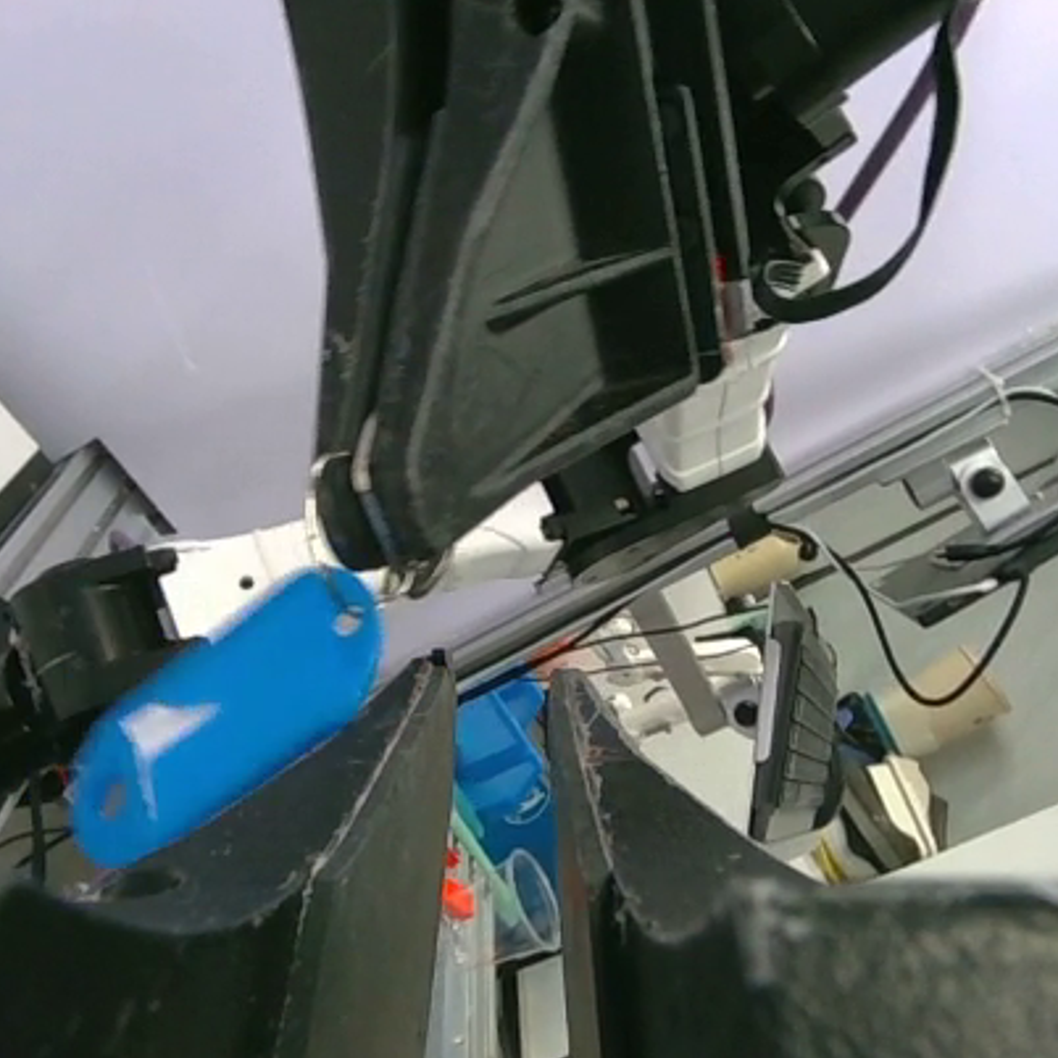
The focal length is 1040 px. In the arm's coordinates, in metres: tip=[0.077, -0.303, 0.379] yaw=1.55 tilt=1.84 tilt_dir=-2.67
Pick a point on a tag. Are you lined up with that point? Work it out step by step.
Tag: at (222, 711)
Spot straight below the gripper: left of the image
Error right in the image ≈ -0.025 m (as if seen from straight overhead; perspective puts the point's pixel right of the landing spot)
Error up in the image ≈ -0.034 m
Image right, in the arm's axes = (cos(yaw), sin(yaw)) = (cos(1.55), sin(1.55)) = (0.021, 1.000)
Image up, in the arm's axes = (-sin(yaw), cos(yaw)) = (-1.000, 0.021)
Move = error right × image right + error up × image up = -0.025 × (0.021, 1.000) + (-0.034) × (-1.000, 0.021) = (0.033, -0.026) m
New position = tip + move = (0.077, -0.303) + (0.033, -0.026) = (0.110, -0.329) m
Distance to move = √(0.033² + (-0.026)²) = 0.042 m
Lined up (within 0.02 m)? 0.042 ≥ 0.02, so no
